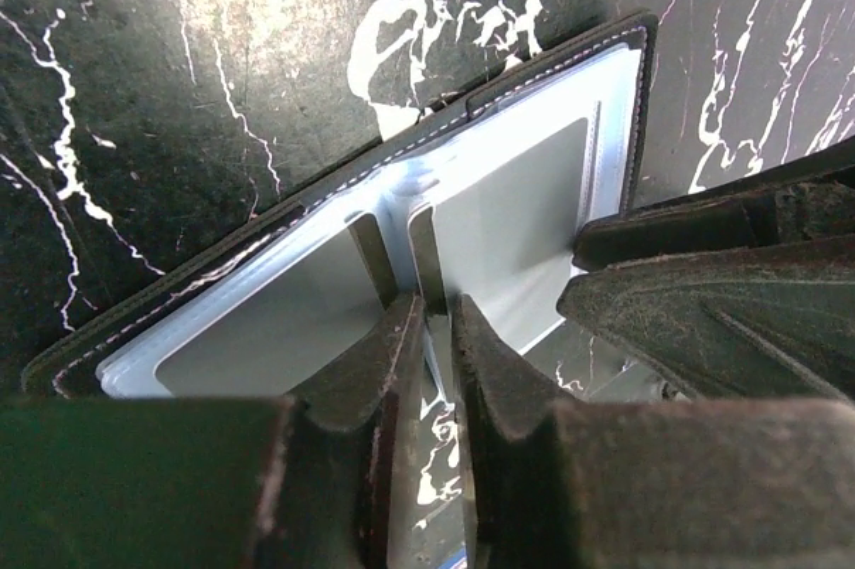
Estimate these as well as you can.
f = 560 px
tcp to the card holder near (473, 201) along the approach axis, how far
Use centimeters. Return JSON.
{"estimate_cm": 1.4}
